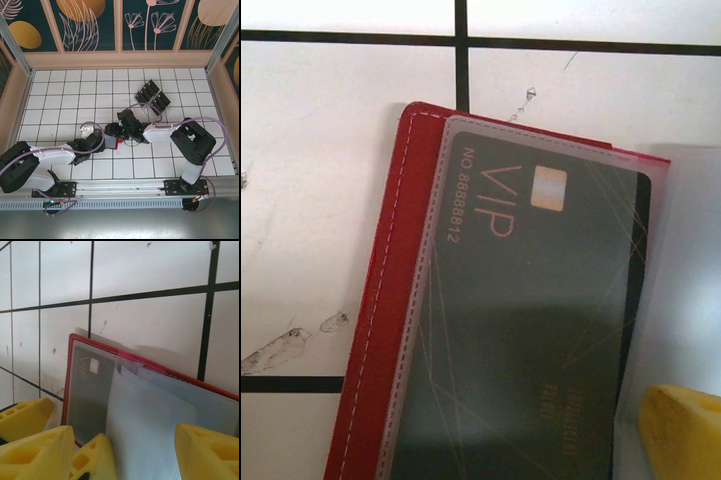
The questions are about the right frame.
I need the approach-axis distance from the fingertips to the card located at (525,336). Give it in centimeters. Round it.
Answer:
1 centimeter.
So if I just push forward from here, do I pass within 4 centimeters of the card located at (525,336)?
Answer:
Yes.
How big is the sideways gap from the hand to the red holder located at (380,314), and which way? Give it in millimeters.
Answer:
Left by 13 millimeters.
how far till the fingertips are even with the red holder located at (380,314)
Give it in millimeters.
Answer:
12 millimeters.
